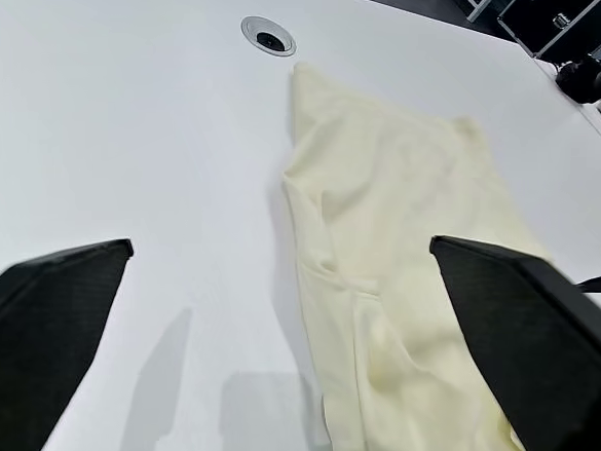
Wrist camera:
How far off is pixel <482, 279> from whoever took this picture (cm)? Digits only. 7.5
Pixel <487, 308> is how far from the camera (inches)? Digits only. 2.9
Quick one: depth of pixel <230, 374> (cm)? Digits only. 15.7
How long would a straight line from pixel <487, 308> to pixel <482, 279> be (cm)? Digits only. 0.7
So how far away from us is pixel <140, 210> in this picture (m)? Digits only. 0.190
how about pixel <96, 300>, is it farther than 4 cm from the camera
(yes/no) Yes
